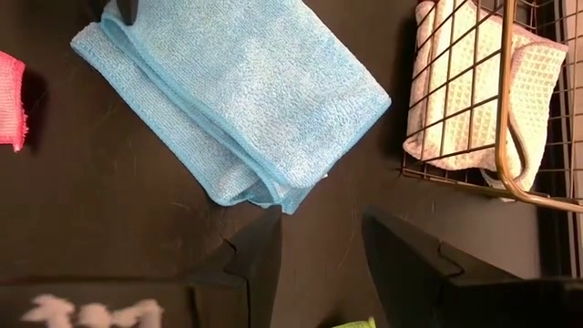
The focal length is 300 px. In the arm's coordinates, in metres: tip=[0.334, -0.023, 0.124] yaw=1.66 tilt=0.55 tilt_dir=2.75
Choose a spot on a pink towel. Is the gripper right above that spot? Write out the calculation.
Pink towel: pixel (13, 117)
Spot straight below the gripper: (260, 208)
Error right in the image ≈ -0.160 m
Error up in the image ≈ 0.055 m
Image right, in the arm's axes = (cos(yaw), sin(yaw)) = (cos(1.66), sin(1.66)) = (-0.089, 0.996)
Image up, in the arm's axes = (-sin(yaw), cos(yaw)) = (-0.996, -0.089)
Move = error right * image right + error up * image up = -0.160 * (-0.089, 0.996) + 0.055 * (-0.996, -0.089) = (-0.041, -0.164) m
New position = tip + move = (0.334, -0.023) + (-0.041, -0.164) = (0.293, -0.187) m
Length of the move = sqrt((-0.041)^2 + (-0.164)^2) = 0.169 m
Lined up (within 0.02 m)? 0.169 >= 0.02, so no
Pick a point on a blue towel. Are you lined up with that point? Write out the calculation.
Blue towel: pixel (238, 76)
Spot straight below the gripper: (260, 208)
Error right in the image ≈ -0.022 m
Error up in the image ≈ 0.098 m
Image right, in the arm's axes = (cos(yaw), sin(yaw)) = (cos(1.66), sin(1.66)) = (-0.089, 0.996)
Image up, in the arm's axes = (-sin(yaw), cos(yaw)) = (-0.996, -0.089)
Move = error right * image right + error up * image up = -0.022 * (-0.089, 0.996) + 0.098 * (-0.996, -0.089) = (-0.096, -0.031) m
New position = tip + move = (0.334, -0.023) + (-0.096, -0.031) = (0.238, -0.054) m
Length of the move = sqrt((-0.096)^2 + (-0.031)^2) = 0.101 m
Lined up (within 0.02 m)? 0.101 >= 0.02, so no
